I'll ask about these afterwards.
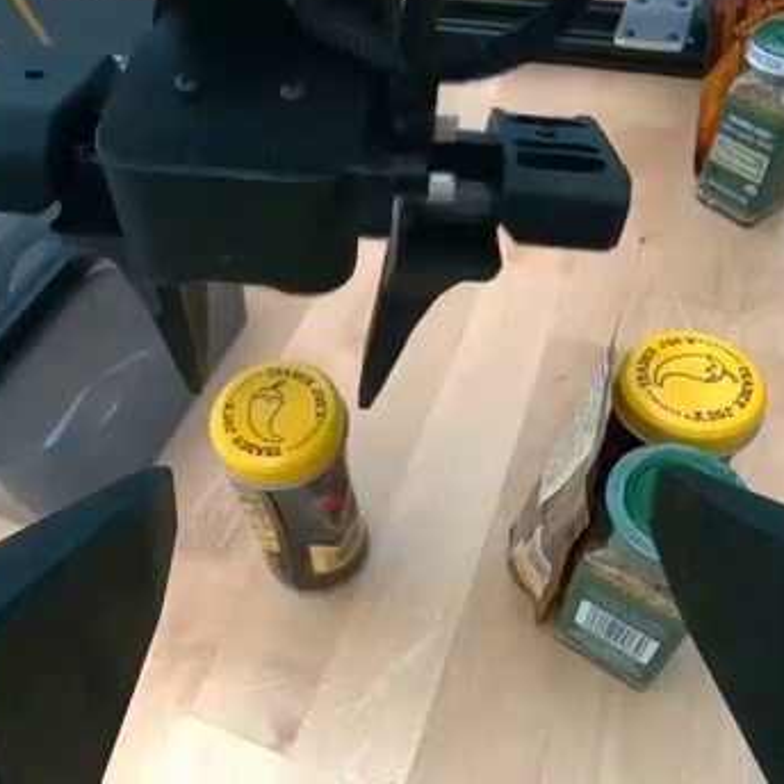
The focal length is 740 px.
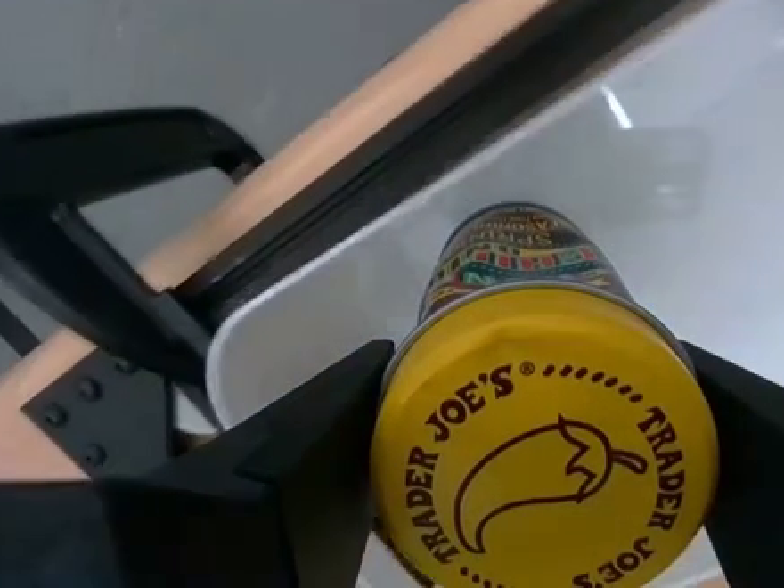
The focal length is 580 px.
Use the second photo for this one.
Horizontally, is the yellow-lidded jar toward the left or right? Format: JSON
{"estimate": "right"}
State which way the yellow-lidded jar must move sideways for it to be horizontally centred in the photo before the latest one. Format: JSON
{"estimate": "left"}
